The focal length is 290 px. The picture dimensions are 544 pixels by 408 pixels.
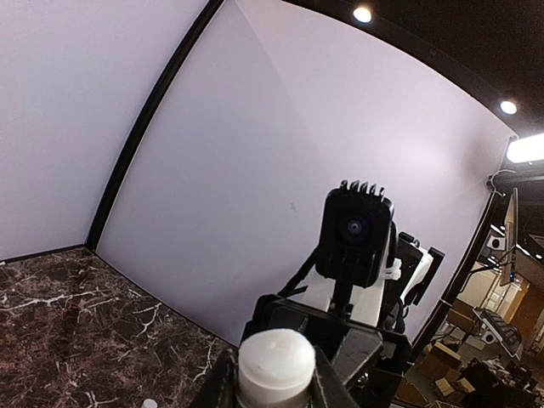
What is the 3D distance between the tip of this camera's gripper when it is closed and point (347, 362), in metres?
0.047

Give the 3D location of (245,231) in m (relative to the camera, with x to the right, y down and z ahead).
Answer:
(-0.052, 0.069, 0.768)

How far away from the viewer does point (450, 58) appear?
194.8 centimetres

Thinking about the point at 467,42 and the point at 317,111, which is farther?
the point at 467,42

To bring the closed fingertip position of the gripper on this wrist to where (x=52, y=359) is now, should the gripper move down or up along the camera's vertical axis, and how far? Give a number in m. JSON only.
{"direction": "down", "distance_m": 0.202}

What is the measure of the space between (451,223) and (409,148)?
237 millimetres

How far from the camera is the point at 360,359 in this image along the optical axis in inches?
4.71

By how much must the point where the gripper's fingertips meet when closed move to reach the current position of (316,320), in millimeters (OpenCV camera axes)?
(27, 11, 62)

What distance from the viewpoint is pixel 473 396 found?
2.186 metres

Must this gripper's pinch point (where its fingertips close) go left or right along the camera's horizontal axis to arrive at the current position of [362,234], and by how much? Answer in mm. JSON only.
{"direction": "right", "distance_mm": 49}

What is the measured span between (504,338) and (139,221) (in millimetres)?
1038

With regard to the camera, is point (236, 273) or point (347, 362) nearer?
point (347, 362)

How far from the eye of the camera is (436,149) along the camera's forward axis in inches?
27.01

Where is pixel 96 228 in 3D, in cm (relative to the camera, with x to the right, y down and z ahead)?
(-53.1, 7.2, 81.5)

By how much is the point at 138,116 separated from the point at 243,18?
0.434 m

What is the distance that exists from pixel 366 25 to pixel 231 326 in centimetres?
255.5

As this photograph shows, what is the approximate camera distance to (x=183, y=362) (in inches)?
21.30

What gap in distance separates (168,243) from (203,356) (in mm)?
341

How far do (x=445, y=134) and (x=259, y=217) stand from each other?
22.17 inches

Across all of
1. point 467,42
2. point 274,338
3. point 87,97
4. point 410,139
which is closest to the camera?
point 274,338

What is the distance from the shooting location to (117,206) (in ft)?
2.719

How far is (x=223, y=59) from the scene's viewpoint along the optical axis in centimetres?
77.0

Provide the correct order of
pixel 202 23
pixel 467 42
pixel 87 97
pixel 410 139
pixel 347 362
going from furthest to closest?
1. pixel 467 42
2. pixel 202 23
3. pixel 410 139
4. pixel 87 97
5. pixel 347 362

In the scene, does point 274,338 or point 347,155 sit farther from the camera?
point 347,155

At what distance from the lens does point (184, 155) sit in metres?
0.791

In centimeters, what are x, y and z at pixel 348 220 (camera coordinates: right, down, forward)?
(4.4, 0.8, 14.9)

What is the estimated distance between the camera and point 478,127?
0.661 meters
